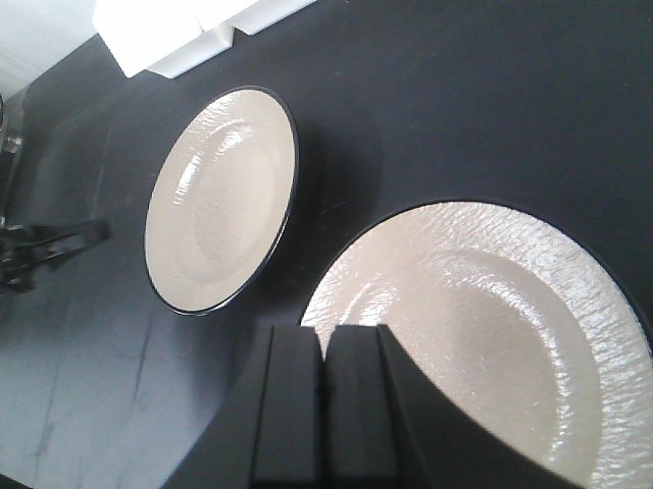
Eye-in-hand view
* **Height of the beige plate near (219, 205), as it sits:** 65 mm
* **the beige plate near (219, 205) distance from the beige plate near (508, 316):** 278 mm
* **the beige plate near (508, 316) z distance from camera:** 274 mm
